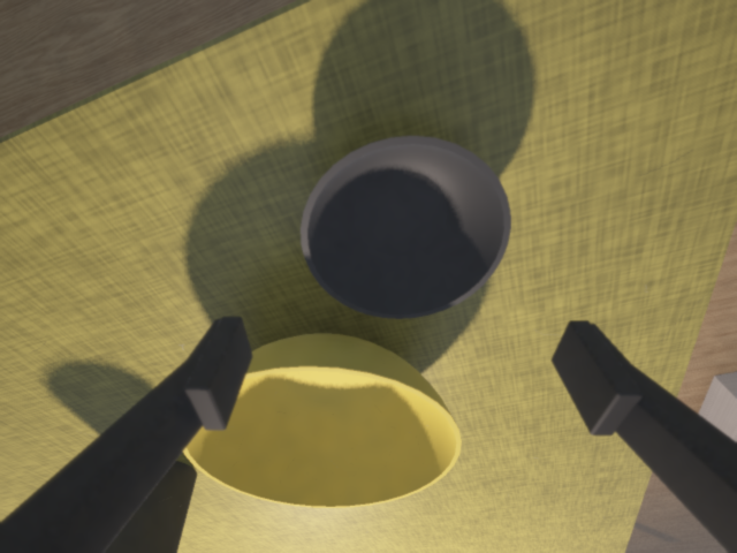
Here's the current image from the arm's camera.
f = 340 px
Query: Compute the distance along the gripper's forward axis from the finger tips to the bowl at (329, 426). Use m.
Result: 0.081
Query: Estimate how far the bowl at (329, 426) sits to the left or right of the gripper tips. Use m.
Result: left by 0.043
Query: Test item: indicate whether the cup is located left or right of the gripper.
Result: left
